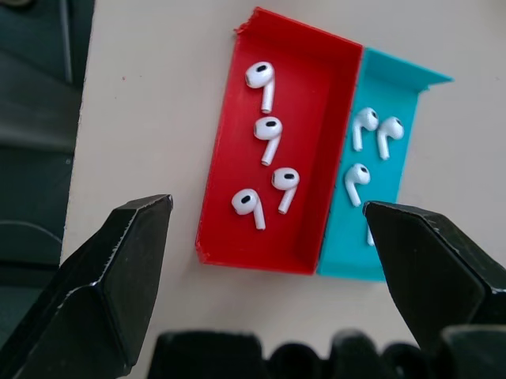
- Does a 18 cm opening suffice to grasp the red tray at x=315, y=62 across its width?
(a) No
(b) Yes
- b
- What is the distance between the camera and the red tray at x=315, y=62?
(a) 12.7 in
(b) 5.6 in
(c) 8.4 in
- c
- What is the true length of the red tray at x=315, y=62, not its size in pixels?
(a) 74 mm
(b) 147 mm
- b
